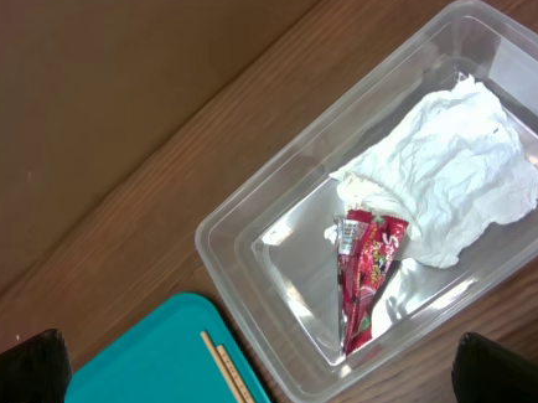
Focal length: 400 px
Q1. Scanning sideways across the image, starting from which edge, left or right, would the red wrapper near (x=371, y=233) turn up sooner?
a: right b: left
A1. a

Q2. Rotate the picture 90 degrees clockwise: which edge, bottom or top, is the red wrapper now closer to?
a: bottom b: top
A2. a

